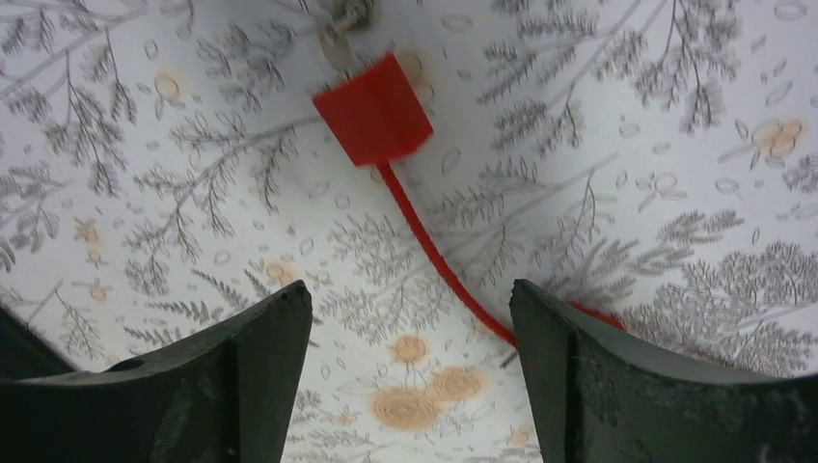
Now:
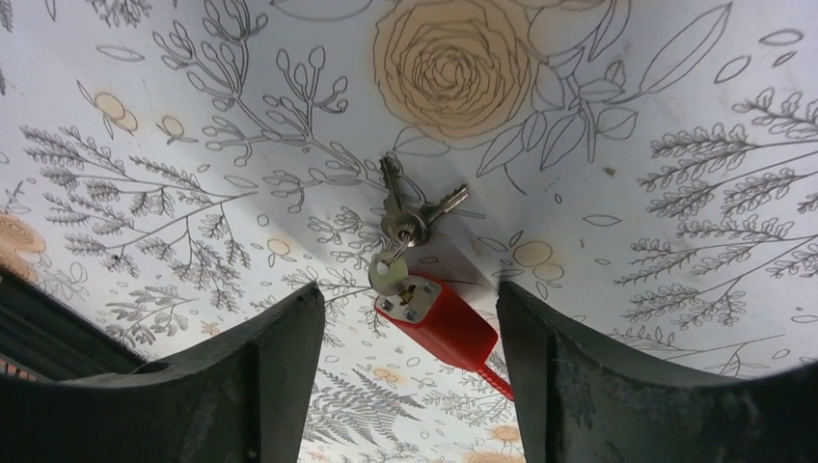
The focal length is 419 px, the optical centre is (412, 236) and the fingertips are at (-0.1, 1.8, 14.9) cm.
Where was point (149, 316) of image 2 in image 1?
[10, 221]
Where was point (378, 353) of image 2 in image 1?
[271, 239]
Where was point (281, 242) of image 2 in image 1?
[169, 80]
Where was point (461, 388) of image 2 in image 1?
[357, 281]
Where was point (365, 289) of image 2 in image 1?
[254, 139]
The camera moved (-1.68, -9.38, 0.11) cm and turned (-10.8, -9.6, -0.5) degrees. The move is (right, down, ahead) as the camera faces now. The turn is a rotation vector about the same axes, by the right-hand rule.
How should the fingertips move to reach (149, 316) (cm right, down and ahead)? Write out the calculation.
Match in image 1: (10, 221)
Lens distortion: small
With the camera's turn undone = (10, 221) rotated by (10.8, 9.6, 0.5) degrees = (120, 145)
Shift in y = 145 - 316 = -171 px
Pixels from centre = 145 - 236 = -91 px
Depth = (focal length * move down - pixels from centre * move ahead) / shift = (419 * (-9.38) - (-91) * 0.11) / (-171) = (-3930.22 - (-10.01)) / (-171) = -3920.21 / (-171) = 22.9 cm
Right of the camera ~ -14.6 cm
Down from the camera ~ 4.5 cm
Offset = (right, down, depth) - fingertips = (-14.6, 4.5, 22.9) - (-0.1, 1.8, 14.9) = (-14.5, 2.7, 8.0) cm
If I closed now, would that point be between the fingertips? no
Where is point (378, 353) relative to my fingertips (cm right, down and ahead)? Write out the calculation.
Match in image 1: (271, 239)
Lens distortion: small
With the camera's turn undone = (271, 239) rotated by (10.8, 9.6, 0.5) degrees = (345, 160)
Shift in y = 160 - 353 = -193 px
Pixels from centre = 160 - 236 = -76 px
Depth = (focal length * move down - pixels from centre * move ahead) / shift = (419 * (-9.38) - (-76) * 0.11) / (-193) = (-3930.22 - (-8.36)) / (-193) = -3921.86 / (-193) = 20.3 cm
Right of the camera = (x - centre x) * depth / focal length = (378 - 412) * 20.3 / 419 = -1.6 cm
Down from the camera = (y - centre y) * depth / focal length = (353 - 236) * 20.3 / 419 = 5.7 cm
Offset = (right, down, depth) - fingertips = (-1.6, 5.7, 20.3) - (-0.1, 1.8, 14.9) = (-1.5, 3.9, 5.4) cm
If I closed now, would that point be between the fingertips? no
